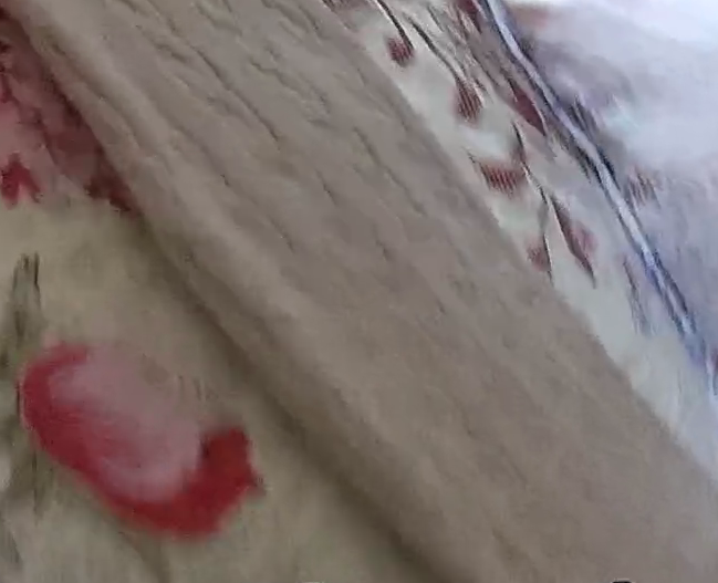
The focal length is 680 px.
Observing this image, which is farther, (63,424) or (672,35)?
(672,35)

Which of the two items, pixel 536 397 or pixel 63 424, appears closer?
pixel 63 424

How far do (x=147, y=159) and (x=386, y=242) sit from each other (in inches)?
2.41

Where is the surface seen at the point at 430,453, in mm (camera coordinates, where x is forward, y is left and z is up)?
(140, -15, -34)

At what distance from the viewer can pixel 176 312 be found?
0.122m

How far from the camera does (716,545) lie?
8.29 inches

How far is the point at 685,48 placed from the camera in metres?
0.226

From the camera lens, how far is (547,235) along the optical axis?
0.724 feet

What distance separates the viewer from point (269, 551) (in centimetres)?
11.1

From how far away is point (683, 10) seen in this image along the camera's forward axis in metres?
0.224

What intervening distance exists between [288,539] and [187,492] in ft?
0.067

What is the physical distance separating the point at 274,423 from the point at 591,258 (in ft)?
0.505

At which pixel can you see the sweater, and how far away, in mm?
(274, 245), 139 mm

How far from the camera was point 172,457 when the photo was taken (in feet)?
0.356

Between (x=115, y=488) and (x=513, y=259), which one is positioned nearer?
(x=115, y=488)

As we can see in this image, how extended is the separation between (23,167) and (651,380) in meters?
0.213

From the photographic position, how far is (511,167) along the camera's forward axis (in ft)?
0.735

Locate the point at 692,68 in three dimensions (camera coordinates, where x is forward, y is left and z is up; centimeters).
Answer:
(22.6, -12.0, 9.1)
